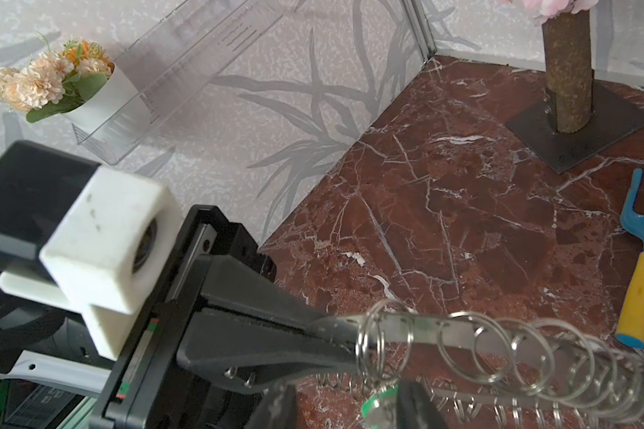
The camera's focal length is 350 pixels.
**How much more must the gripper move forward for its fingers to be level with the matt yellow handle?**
22.3 centimeters

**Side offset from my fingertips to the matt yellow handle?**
30.8 centimeters right

